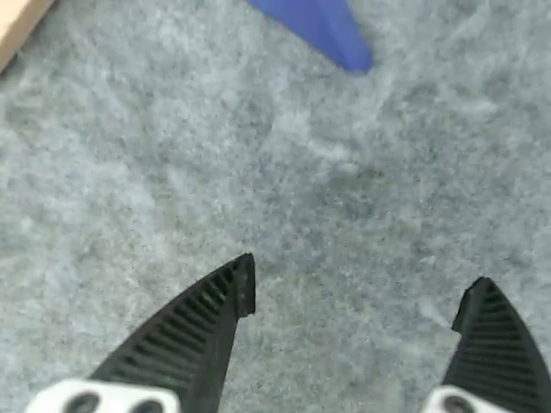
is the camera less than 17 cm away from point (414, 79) yes
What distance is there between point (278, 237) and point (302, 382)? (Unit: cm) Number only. 5.9
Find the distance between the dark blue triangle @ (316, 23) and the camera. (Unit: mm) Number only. 118
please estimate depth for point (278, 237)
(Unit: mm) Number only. 136
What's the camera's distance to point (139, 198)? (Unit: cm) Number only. 13.1
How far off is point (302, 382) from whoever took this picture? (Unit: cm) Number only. 15.0
